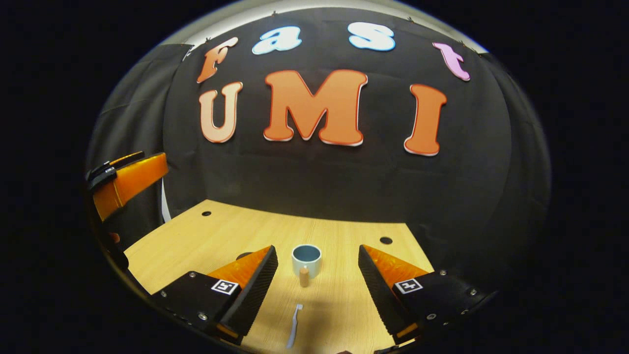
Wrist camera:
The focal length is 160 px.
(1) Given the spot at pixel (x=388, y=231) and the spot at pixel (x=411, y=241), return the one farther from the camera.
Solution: the spot at pixel (x=388, y=231)
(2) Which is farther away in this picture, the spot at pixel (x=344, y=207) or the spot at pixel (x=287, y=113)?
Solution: the spot at pixel (x=344, y=207)
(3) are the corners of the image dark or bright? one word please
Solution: dark
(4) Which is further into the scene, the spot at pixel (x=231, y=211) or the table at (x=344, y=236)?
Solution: the spot at pixel (x=231, y=211)
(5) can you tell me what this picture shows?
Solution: a fisheye view of a gripper with orange and black fingers over a wooden table holding a cup and a toothbrush-like item, with big letters on a black backdrop behind it.
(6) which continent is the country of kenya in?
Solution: africa
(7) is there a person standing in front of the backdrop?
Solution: no, nobody is in view.
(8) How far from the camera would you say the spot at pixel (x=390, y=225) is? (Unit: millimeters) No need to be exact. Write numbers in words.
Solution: five hundred seventy-nine millimetres
